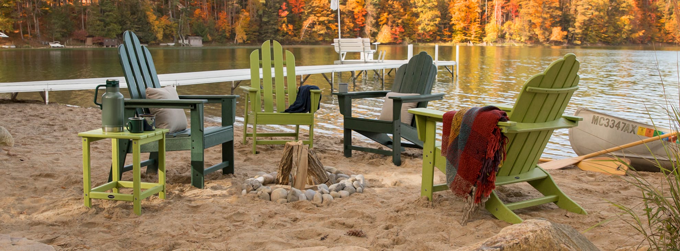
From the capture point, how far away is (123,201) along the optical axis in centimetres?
266

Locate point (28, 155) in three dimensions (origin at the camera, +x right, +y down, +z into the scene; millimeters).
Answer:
(-2344, 229, 3738)

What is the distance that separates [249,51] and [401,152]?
30686 mm

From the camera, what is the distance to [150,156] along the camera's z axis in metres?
3.38

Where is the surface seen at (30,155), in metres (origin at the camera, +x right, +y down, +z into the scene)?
(-2.33, 0.23, 3.74)

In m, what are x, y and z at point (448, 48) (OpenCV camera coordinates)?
(7.98, -5.63, 36.56)

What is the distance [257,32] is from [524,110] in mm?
45126

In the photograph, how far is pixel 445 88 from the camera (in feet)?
40.5

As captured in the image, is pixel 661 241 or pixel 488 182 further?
pixel 488 182

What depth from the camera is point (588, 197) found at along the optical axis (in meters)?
2.90

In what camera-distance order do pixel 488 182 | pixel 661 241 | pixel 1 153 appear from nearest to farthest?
pixel 661 241 → pixel 488 182 → pixel 1 153

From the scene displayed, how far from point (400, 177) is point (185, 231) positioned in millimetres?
1608

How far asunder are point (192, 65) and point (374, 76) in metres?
7.06

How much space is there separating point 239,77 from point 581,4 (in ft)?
136

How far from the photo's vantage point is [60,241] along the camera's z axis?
2.07 meters

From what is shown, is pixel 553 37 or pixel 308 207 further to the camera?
pixel 553 37

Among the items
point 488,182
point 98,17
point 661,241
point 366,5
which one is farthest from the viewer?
point 366,5

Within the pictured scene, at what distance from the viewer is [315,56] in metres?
24.8

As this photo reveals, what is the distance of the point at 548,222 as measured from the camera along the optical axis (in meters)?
1.43

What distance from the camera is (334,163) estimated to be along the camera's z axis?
3.89 m

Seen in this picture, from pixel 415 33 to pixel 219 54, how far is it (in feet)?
73.8

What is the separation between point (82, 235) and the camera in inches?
85.5

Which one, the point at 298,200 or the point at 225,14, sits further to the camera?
the point at 225,14
